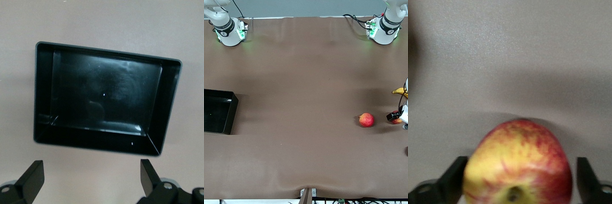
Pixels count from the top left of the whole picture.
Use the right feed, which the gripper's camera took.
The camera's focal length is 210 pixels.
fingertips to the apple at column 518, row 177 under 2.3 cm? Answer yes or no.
No

